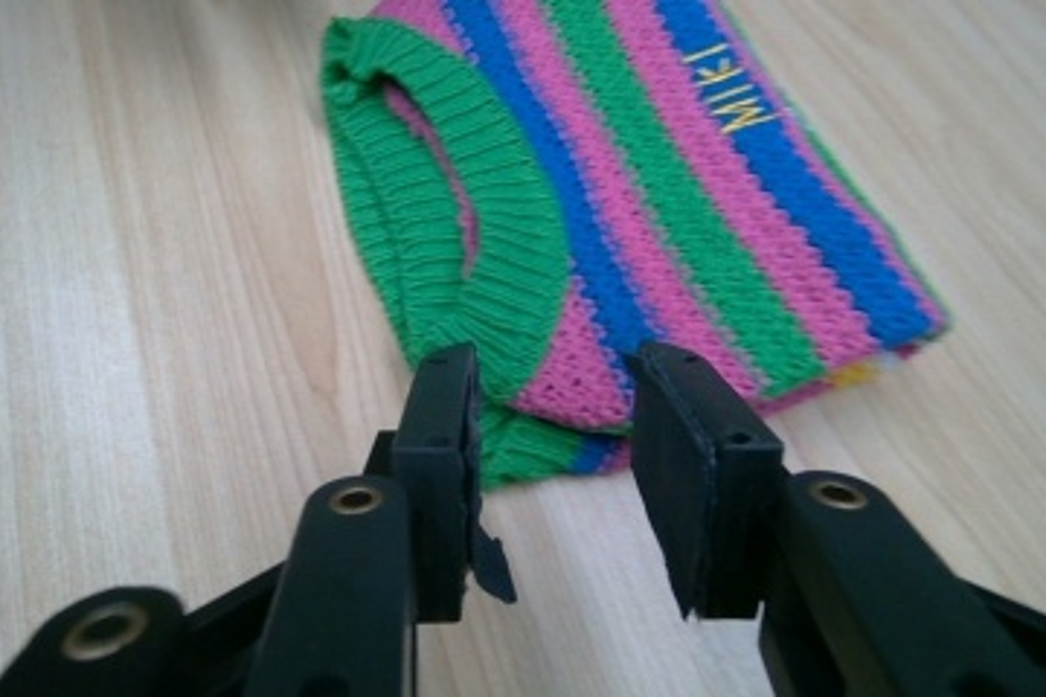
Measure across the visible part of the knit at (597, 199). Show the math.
Physical span ≈ 12.1 cm
Opposite edges: (372, 280), (805, 126)
Span in the image = √((805 - 372)² + (280 - 126)²) = 460 px
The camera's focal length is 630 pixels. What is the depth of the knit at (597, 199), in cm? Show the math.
Depth = focal length · physical span / span in the image = 630 · 12.1 / 460 = 16.6 cm
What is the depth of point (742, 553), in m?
0.07
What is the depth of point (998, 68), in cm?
24.9
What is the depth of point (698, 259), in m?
0.15
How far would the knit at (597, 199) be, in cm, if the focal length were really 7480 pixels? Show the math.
Depth = focal length · physical span / span in the image = 7480 · 12.1 / 460 = 196.8 cm
